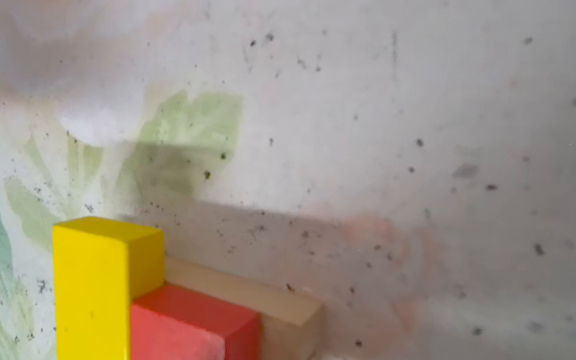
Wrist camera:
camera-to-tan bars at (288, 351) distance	10.4 cm
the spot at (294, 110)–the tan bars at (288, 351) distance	5.4 cm
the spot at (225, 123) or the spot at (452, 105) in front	The spot at (452, 105)
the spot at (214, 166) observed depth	12.4 cm
